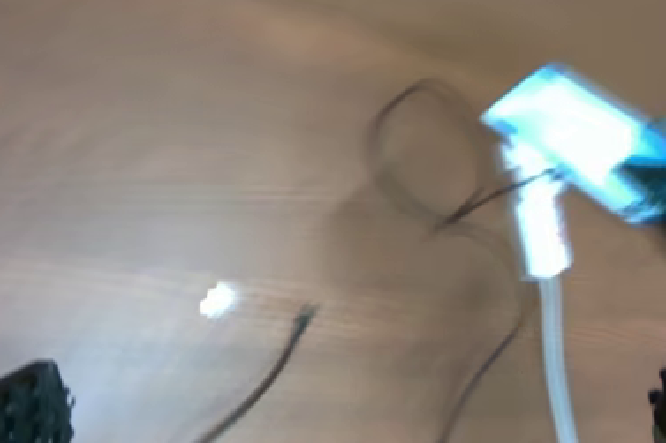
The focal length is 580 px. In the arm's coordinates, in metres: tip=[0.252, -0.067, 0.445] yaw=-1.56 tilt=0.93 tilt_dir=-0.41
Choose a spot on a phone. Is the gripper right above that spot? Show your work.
Phone: at (553, 113)
Going straight down, the gripper lands at: (72, 405)
Error right in the picture ~ 0.307 m
Error up in the picture ~ 0.235 m
Picture right, in the arm's axes = (cos(yaw), sin(yaw)) = (cos(-1.56), sin(-1.56)) = (0.011, -1.000)
Picture up, in the arm's axes = (-sin(yaw), cos(yaw)) = (1.000, 0.011)
Move = error right * picture right + error up * picture up = 0.307 * (0.011, -1.000) + 0.235 * (1.000, 0.011) = (0.238, -0.304) m
New position = tip + move = (0.252, -0.067) + (0.238, -0.304) = (0.490, -0.371) m
Length of the move = sqrt(0.238**2 + (-0.304)**2) = 0.386 m
Lined up (within 0.02 m)? 0.386 >= 0.02, so no
